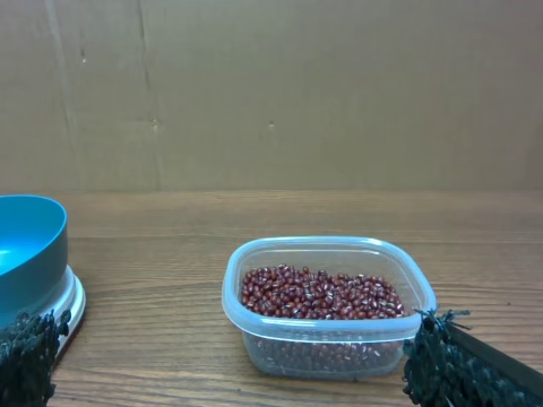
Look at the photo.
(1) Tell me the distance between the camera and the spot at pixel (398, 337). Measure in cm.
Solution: 25.2
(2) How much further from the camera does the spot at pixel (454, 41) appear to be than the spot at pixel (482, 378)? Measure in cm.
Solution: 46.2
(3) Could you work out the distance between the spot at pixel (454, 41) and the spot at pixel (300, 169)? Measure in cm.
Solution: 28.3
